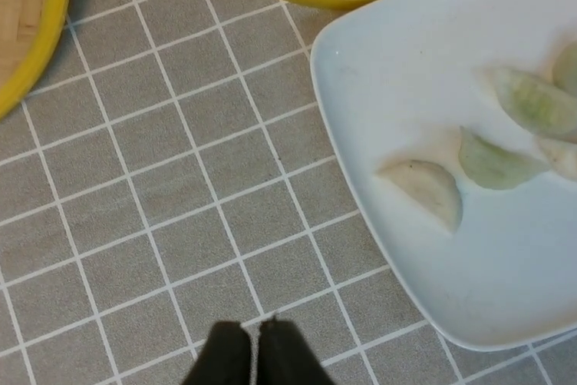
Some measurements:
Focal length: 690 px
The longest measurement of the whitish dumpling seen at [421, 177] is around 4.7 cm.
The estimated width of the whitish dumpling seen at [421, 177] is 2.7 cm.
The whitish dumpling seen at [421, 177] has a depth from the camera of 42.6 cm.
